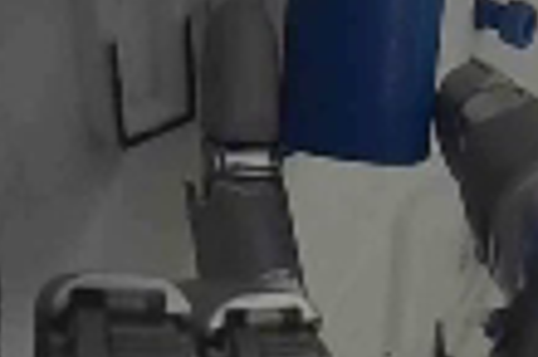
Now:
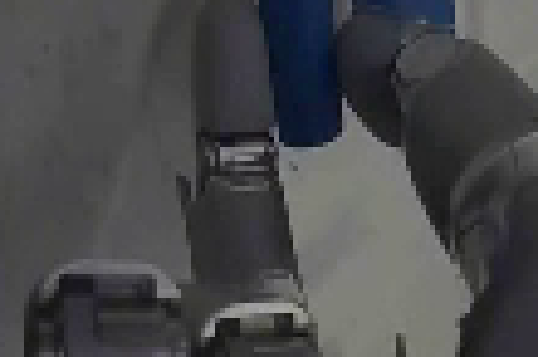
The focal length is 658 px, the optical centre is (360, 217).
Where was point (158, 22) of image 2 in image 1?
[29, 30]
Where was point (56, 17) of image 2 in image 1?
out of view
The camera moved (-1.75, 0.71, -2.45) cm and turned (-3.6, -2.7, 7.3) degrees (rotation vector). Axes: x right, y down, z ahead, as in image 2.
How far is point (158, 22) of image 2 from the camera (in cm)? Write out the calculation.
Match in image 1: (29, 30)
Lens distortion: too large to triangulate
Depth by eye ≈ 14.5 cm
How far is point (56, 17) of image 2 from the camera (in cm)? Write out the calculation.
Match in image 1: out of view, so can't triangulate
Depth by eye ≈ 12.6 cm
